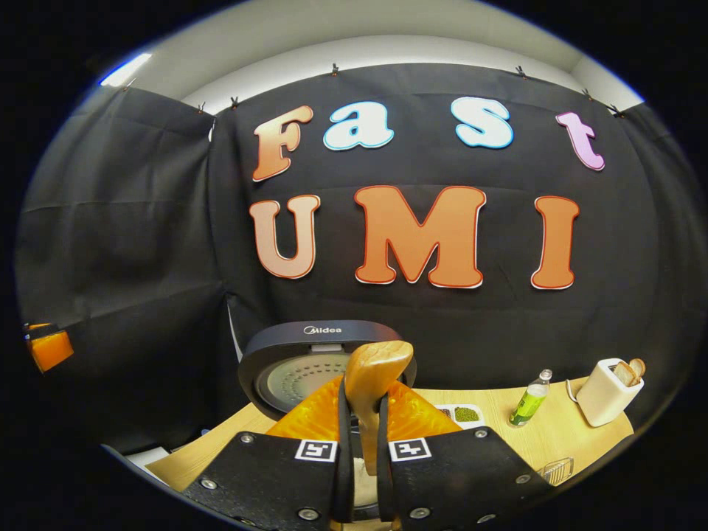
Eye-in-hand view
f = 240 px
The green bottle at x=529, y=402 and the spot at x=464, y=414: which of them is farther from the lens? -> The spot at x=464, y=414.
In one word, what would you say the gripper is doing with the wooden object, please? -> Holding
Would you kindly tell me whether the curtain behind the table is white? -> No, the curtain behind the table is black.
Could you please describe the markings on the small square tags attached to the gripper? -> Black and white blocky patterns
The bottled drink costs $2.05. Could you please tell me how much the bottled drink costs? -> The bottled drink costs $2.05.
